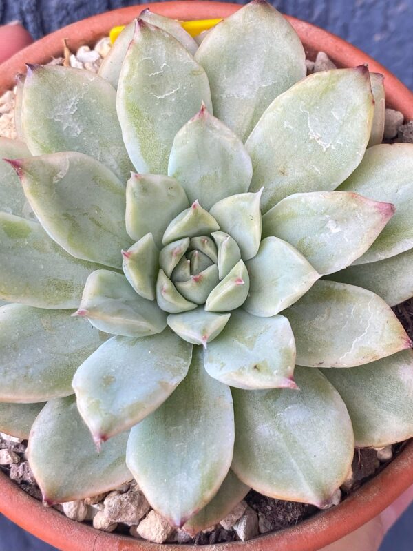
Euclidean the pebble at column 155, row 528–the outer leaf at column 184, row 446 (mm): 47
lens-to-pebble at column 155, row 528 distance (mm): 268
pixel column 383, row 417 to pixel column 156, row 454 straight line (mm): 73
